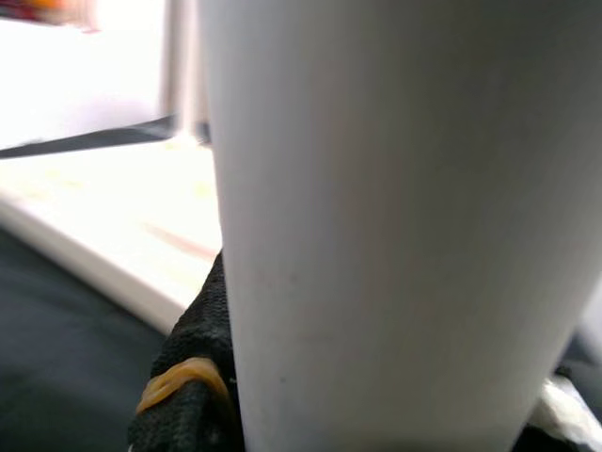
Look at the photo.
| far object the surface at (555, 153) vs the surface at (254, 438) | surface at (254, 438) |
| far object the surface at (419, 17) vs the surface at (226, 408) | surface at (226, 408) |
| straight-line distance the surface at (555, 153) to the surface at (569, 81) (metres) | 0.008 |
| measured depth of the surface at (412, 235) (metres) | 0.050 |
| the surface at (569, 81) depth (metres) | 0.043 |
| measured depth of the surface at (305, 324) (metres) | 0.058 |
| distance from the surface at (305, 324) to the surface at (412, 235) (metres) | 0.021 |
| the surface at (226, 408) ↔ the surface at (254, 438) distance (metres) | 0.008 |
